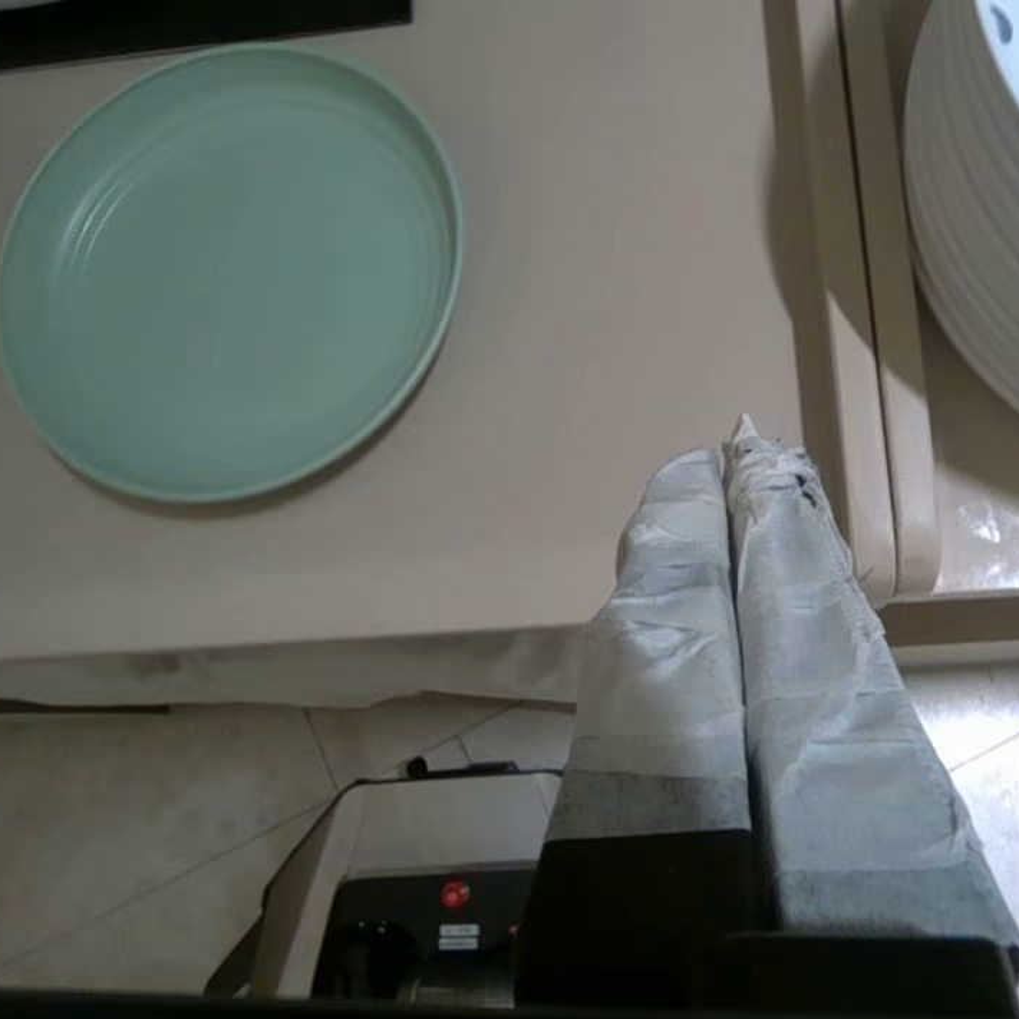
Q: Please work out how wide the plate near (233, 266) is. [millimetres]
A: 185 millimetres
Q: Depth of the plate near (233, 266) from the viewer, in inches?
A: 14.2 inches
